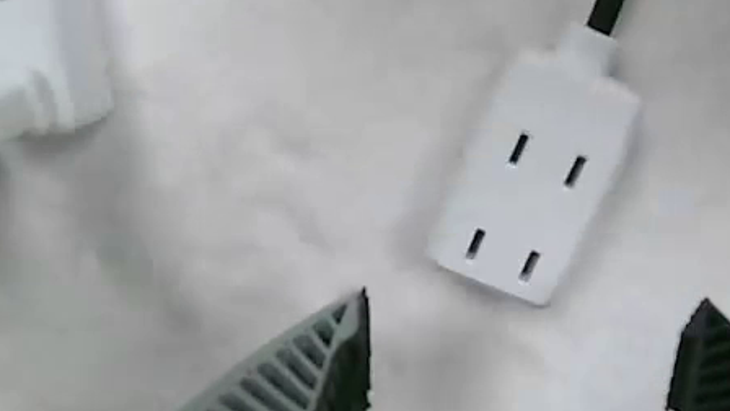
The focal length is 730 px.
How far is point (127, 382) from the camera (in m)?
0.197
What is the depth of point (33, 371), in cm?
19.9
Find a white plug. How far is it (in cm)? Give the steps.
Position in the image: (546, 152)
Opposite edges: (479, 283), (606, 36)
Apparent size = sqrt((606 - 479)^2 + (283 - 36)^2) = 278 px
Real size: about 5.9 cm
Distance from the camera = focal length * real size / apparent size = 730 * 5.9 / 278 = 15.5 cm
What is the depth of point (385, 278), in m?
0.178
